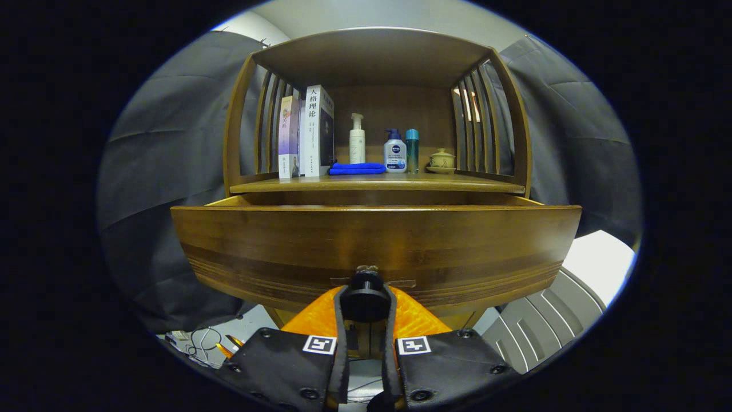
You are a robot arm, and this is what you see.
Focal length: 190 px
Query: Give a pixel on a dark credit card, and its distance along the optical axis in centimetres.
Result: no dark credit card in view
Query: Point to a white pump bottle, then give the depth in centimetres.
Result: (357, 141), 46.0 centimetres
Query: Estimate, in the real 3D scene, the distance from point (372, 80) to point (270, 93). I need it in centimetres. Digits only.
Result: 32.2
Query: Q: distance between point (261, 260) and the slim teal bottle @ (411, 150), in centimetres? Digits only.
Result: 45.3
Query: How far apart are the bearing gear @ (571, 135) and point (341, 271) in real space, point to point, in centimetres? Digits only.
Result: bearing gear not found
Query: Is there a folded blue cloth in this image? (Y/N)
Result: Y
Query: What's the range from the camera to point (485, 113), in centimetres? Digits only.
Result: 32.2
